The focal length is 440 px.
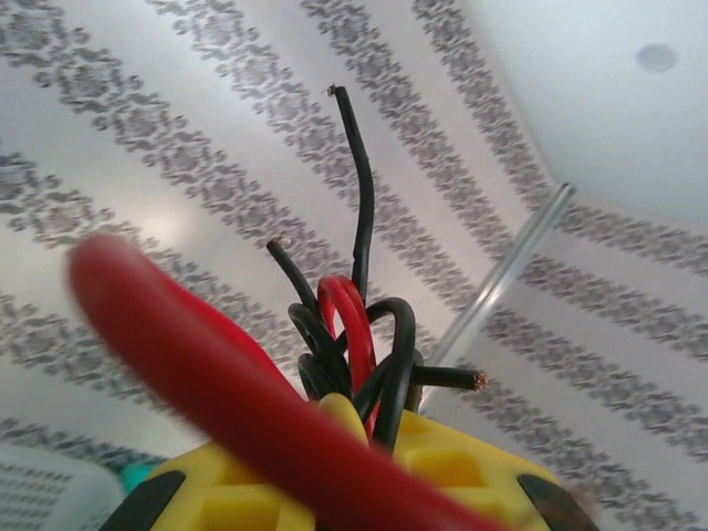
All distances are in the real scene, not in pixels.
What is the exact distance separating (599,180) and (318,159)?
0.57m

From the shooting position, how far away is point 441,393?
34.69 inches

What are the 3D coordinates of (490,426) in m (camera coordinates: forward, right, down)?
(0.793, 0.264, 0.288)

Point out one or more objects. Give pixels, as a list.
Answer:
- blurred red cable (210,354)

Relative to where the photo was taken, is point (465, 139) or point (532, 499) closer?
point (532, 499)

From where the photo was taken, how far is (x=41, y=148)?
433 mm

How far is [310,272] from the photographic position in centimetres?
67.2

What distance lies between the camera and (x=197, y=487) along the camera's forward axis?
60mm

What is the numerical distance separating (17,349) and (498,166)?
79.2cm

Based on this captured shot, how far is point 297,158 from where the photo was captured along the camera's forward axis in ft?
1.94

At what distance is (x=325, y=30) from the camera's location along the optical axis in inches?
21.71

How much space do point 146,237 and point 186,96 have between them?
0.17m

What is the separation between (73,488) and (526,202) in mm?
895

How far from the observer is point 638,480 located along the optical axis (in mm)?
631

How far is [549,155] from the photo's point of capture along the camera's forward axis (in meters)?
0.87

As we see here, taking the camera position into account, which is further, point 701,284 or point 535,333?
point 535,333

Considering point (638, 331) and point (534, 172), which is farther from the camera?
point (534, 172)

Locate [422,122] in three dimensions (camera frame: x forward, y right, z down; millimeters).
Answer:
(688, 119, -233)
